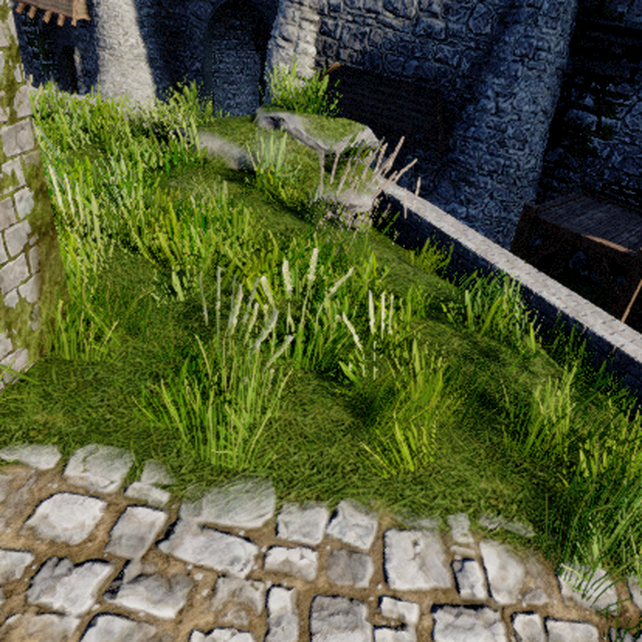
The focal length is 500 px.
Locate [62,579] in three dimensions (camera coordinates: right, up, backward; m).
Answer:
(-1.17, -1.19, -2.50)

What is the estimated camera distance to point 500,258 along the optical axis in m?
6.17

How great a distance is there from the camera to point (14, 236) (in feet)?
10.7

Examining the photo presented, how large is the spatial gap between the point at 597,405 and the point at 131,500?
12.9ft

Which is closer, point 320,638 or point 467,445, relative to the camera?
point 320,638

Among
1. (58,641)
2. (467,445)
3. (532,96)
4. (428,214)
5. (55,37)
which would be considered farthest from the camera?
(55,37)

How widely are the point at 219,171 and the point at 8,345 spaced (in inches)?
180

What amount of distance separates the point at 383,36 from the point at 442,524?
1743 centimetres

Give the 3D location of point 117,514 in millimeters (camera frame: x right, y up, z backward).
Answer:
(-1038, -1008, -2779)

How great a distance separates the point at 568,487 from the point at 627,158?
1519 cm

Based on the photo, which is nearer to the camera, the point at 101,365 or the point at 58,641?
the point at 58,641

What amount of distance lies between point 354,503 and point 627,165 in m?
16.1

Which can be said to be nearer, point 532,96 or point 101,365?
point 101,365

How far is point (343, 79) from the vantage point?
1760cm

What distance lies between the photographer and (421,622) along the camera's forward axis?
2387 millimetres

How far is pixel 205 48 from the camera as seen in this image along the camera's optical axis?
1012 inches

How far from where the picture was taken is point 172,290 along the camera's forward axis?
15.3 feet

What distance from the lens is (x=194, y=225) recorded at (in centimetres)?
508

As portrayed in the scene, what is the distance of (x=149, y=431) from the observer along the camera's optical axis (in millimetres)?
3253

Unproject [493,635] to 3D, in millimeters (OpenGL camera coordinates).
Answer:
(851, -1525, -2346)

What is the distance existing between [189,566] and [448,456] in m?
1.69

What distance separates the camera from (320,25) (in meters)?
17.8

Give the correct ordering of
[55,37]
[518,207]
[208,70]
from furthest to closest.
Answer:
[55,37] > [208,70] > [518,207]
